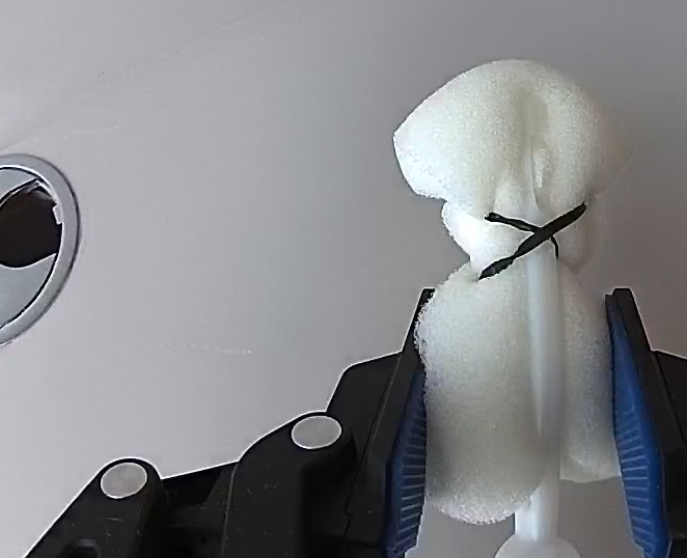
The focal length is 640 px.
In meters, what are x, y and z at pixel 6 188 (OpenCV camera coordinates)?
(-0.109, -0.023, 0.182)

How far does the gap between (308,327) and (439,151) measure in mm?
74

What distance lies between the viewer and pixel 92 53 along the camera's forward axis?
0.182 metres

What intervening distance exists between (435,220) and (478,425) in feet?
0.291

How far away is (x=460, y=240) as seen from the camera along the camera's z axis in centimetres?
10.6

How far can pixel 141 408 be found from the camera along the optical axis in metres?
0.154

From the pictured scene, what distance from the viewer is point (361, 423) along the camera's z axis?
0.089 meters

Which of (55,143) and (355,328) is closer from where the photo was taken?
(355,328)

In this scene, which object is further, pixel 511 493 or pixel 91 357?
pixel 91 357

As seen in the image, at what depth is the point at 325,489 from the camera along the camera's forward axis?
0.080 m

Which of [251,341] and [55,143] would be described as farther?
[55,143]

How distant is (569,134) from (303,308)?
87 millimetres

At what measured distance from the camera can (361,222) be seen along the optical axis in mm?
177

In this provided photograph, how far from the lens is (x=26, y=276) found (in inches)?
6.63

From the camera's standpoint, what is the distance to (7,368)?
0.158m

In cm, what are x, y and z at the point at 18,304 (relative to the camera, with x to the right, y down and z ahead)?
(-9.3, 1.1, 16.5)

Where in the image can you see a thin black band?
[539,239]
